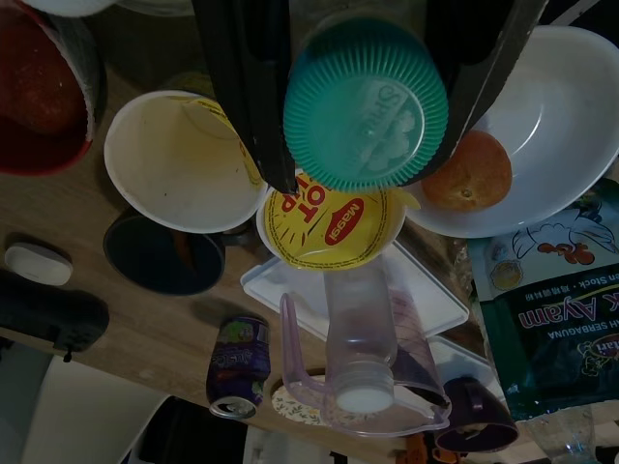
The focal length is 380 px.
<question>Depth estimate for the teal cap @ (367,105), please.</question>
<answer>6.6 cm</answer>
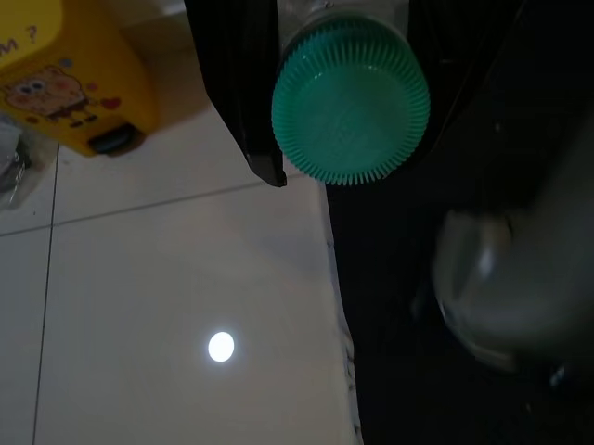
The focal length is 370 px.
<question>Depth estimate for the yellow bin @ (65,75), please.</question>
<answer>48.0 cm</answer>
